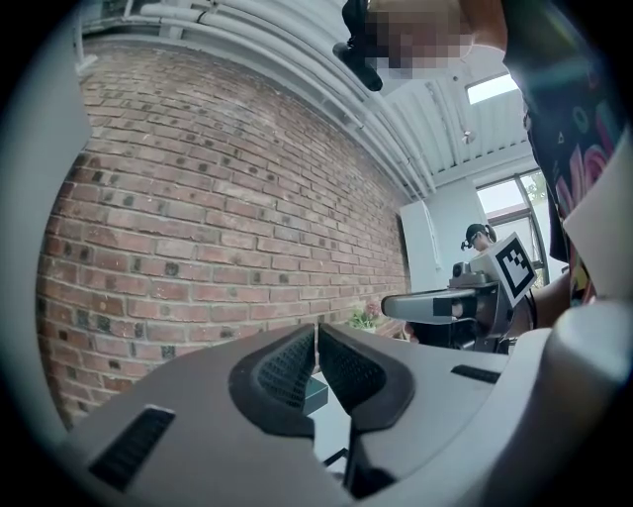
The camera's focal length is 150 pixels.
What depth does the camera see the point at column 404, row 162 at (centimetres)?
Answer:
It's roughly 160.6 centimetres from the lens.
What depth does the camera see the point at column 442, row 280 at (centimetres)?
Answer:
It's roughly 206.7 centimetres from the lens.
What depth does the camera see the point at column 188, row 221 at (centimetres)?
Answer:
It's roughly 37.6 centimetres from the lens.
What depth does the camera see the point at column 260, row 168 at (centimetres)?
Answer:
It's roughly 57.8 centimetres from the lens.
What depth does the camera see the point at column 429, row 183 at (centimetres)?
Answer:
It's roughly 195.3 centimetres from the lens.
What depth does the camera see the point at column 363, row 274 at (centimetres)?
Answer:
It's roughly 93.0 centimetres from the lens.
